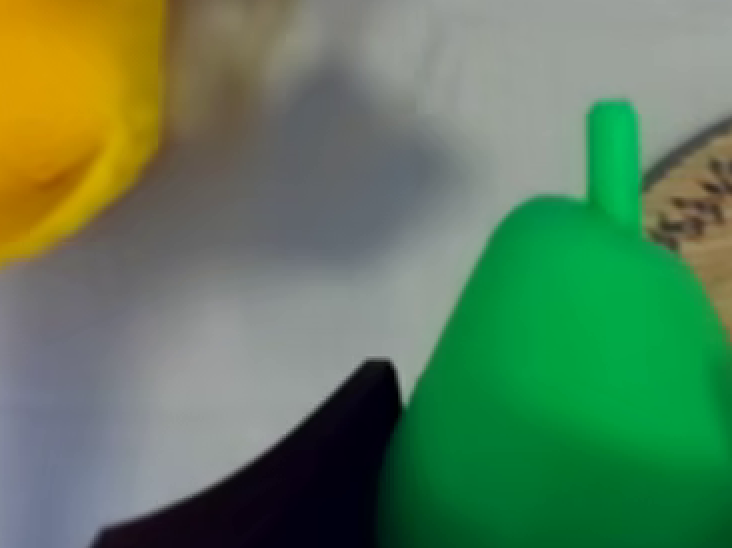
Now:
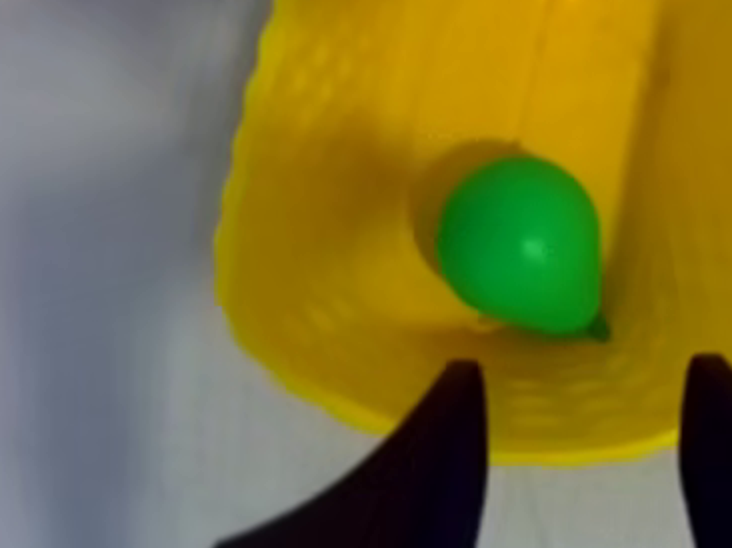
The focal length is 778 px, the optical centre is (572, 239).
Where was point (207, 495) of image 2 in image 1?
out of view
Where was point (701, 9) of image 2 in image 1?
out of view
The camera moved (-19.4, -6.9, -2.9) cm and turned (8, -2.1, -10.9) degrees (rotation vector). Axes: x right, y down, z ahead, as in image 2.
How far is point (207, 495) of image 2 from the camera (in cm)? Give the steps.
Match in image 1: out of view, so can't triangulate
Depth: about 33.8 cm
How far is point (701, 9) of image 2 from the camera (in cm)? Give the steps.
Match in image 1: out of view, so can't triangulate
Depth: about 33.0 cm
